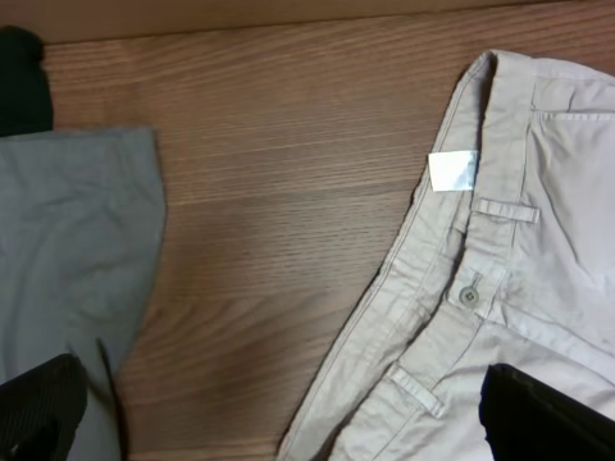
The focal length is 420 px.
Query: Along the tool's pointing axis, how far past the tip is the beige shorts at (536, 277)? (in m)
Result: 0.227
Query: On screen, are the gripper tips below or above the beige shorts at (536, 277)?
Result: Below.
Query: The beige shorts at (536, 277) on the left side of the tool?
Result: Nope.
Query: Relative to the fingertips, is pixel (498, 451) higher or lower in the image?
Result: Lower.
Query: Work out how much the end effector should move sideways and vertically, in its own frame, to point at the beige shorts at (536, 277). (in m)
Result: right: 0.211 and down: 0.116
